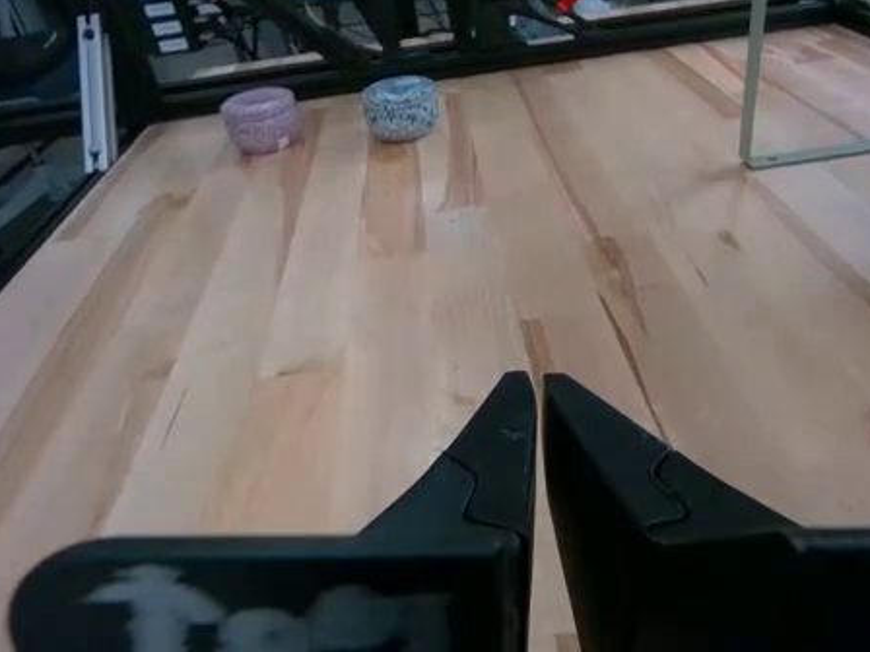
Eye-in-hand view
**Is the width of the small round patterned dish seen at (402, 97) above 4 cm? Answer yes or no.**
Yes

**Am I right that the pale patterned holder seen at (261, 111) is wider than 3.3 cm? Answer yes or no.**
Yes

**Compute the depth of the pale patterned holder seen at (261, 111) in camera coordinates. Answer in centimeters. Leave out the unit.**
51.7

